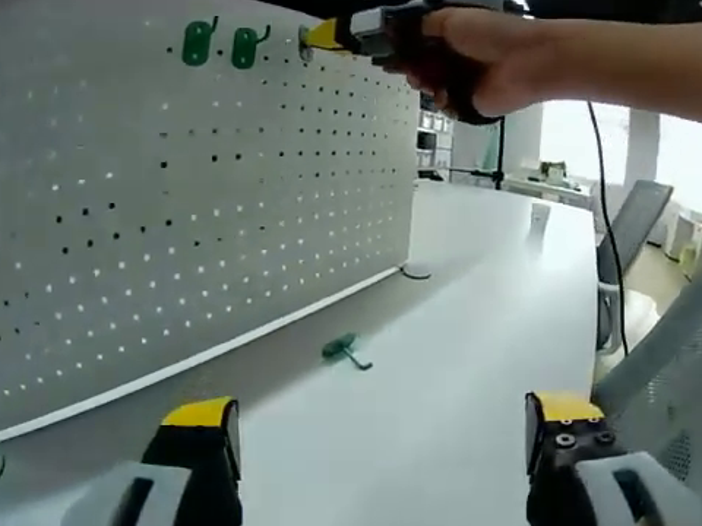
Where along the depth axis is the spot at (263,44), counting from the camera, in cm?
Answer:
Somewhere near 24.6 cm.
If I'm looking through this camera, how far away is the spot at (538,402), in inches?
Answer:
It's 3.4 in away.
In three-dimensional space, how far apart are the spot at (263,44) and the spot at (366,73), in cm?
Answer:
That's roughly 16.0 cm.
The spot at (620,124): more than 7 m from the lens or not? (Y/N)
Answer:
N
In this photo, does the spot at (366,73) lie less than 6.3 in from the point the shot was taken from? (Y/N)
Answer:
N
